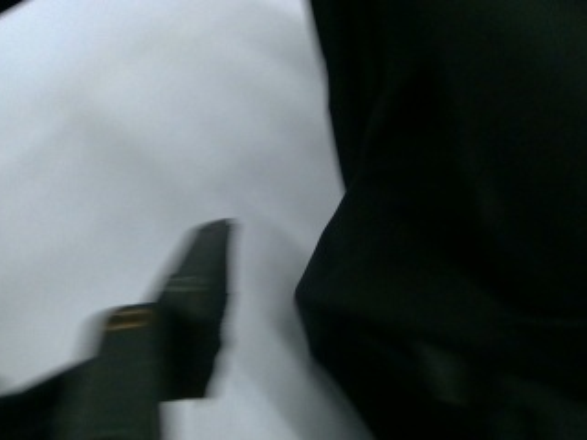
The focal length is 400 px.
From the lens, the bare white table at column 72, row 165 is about 18.1 cm away.
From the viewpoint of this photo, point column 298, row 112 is 17.3 cm away.
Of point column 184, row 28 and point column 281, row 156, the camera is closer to point column 281, row 156.
